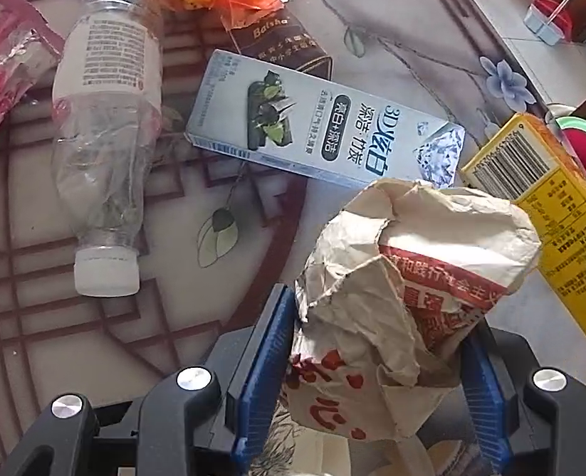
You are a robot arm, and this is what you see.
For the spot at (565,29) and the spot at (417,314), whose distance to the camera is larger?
the spot at (565,29)

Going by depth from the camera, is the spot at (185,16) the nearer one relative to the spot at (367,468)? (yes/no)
no

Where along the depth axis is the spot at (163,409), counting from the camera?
75mm

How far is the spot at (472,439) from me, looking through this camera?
216mm

